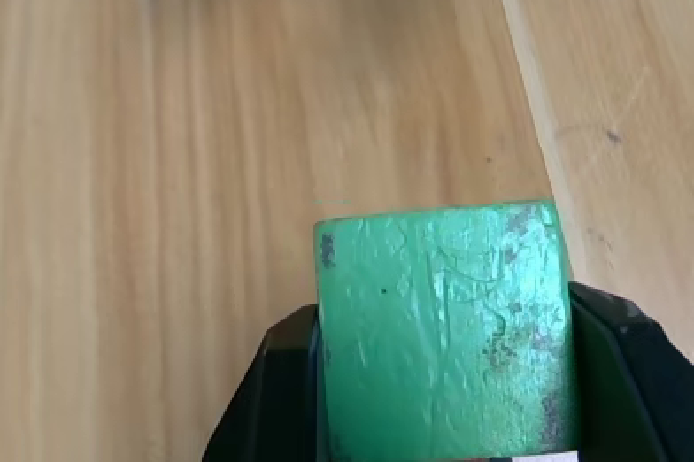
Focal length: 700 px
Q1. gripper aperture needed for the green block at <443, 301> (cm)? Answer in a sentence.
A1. The green block at <443, 301> has a width of 3.8 centimetres.

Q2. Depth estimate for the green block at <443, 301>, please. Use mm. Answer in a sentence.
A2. The camera sees the green block at <443, 301> at a depth of 111 millimetres.

